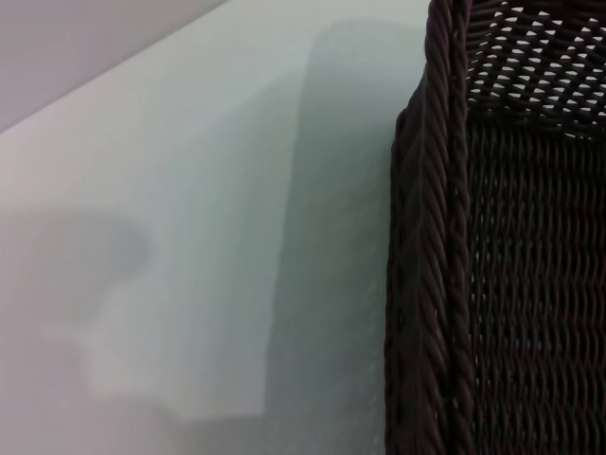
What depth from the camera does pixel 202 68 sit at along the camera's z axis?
0.300 meters

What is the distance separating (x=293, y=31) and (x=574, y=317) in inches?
8.27

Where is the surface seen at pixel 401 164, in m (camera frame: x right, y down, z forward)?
(0.052, -0.033, 0.288)

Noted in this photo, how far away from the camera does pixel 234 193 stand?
0.922 ft

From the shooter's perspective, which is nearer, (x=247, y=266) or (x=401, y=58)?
(x=247, y=266)

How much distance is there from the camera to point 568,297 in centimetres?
29.0

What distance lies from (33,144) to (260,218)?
0.108 metres

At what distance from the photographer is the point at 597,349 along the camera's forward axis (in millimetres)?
283

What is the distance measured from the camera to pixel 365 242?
289 millimetres

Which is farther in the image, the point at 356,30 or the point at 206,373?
the point at 356,30

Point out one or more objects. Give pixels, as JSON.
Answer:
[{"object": "basket", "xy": [431, 246]}]

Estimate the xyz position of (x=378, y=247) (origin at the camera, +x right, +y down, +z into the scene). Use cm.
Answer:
(4.1, 0.9, 29.0)

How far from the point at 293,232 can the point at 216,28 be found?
0.394 feet

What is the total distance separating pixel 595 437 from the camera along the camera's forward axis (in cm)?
26.6

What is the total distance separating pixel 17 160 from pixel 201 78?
97 mm

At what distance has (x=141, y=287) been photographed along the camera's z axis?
0.254 m

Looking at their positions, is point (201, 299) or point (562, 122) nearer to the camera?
point (201, 299)

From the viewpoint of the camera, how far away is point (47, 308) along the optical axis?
0.242 metres
